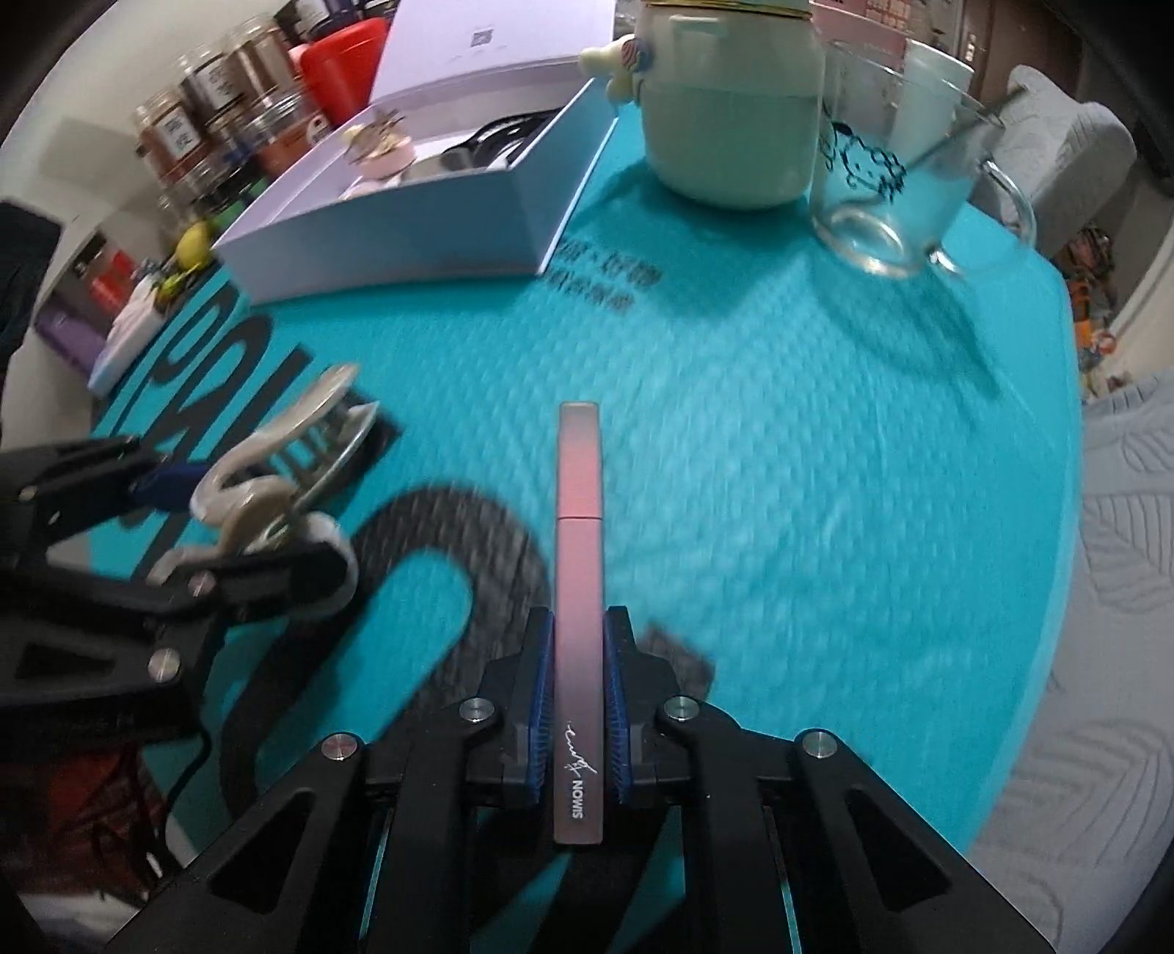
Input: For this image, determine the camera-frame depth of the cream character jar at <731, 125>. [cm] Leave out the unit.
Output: 14.3
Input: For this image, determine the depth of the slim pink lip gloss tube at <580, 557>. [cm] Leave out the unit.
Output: 12.1
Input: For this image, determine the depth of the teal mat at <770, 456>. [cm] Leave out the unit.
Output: 14.2
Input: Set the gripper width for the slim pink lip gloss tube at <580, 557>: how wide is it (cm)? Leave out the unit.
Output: 1.3
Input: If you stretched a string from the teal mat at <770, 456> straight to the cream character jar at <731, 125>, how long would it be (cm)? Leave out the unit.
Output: 15.5
